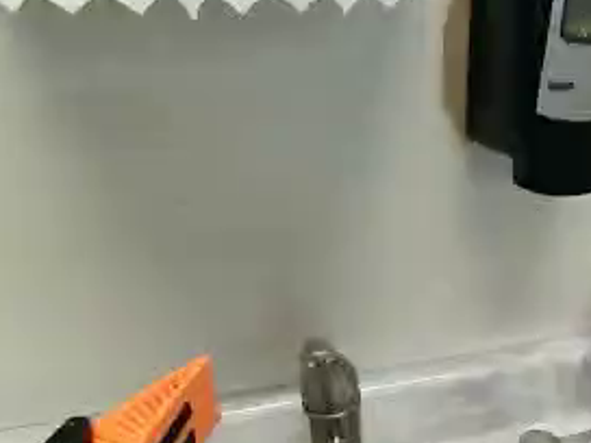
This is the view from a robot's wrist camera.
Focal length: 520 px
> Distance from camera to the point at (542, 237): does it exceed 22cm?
Yep
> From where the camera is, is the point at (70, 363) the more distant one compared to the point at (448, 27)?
Yep
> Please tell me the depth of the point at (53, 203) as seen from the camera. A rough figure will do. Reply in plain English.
Somewhere near 46cm.
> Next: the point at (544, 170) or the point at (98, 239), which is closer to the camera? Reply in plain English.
the point at (544, 170)
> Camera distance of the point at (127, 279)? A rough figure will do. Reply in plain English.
That's 49cm.
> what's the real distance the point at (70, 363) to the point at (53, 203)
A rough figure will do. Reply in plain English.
About 15cm.
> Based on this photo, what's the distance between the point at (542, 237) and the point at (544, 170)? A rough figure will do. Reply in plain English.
Straight line: 15cm.
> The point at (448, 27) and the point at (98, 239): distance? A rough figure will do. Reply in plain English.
Just about 34cm.
